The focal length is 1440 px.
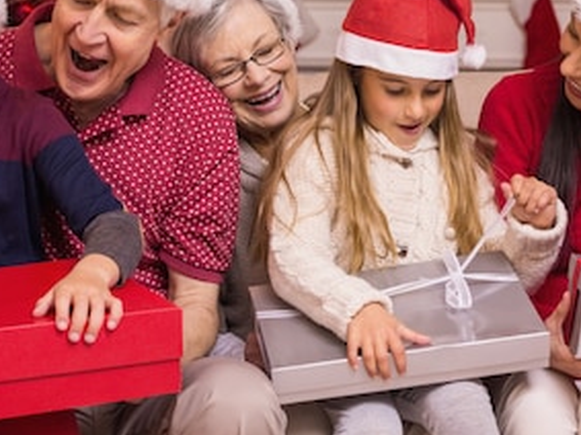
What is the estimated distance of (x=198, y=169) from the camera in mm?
2170

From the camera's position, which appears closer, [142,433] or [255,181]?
[142,433]

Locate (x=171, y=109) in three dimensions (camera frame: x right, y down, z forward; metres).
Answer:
(-0.18, -0.16, 2.21)

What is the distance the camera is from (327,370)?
198 centimetres

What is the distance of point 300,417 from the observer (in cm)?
211

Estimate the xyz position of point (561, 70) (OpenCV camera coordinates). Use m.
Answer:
(0.44, -0.24, 2.31)

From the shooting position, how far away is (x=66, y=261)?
6.30 ft

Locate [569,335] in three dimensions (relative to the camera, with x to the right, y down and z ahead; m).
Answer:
(0.41, 0.17, 2.11)

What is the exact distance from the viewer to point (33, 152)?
2.01m

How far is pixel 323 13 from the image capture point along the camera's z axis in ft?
17.3

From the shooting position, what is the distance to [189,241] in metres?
2.14

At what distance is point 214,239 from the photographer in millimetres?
2148

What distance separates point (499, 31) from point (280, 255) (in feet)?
11.1

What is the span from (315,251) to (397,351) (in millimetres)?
242

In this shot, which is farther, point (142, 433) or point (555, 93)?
point (555, 93)

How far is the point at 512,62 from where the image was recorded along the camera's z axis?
5387mm

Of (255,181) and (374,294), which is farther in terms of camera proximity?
(255,181)

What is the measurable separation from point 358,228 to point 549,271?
330mm

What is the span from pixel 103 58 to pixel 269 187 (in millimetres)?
329

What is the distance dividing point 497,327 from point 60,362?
66 cm

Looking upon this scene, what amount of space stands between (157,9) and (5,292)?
58 centimetres
